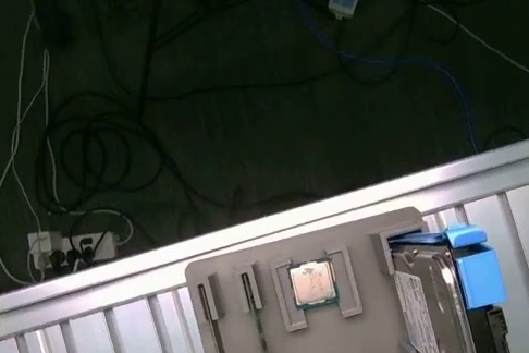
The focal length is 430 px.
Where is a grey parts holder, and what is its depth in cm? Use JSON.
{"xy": [269, 341], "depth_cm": 36.4}
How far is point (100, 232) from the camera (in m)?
1.204
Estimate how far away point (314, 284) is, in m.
0.355
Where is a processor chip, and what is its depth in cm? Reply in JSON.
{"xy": [312, 278], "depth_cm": 35.5}
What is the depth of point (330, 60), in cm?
122.8
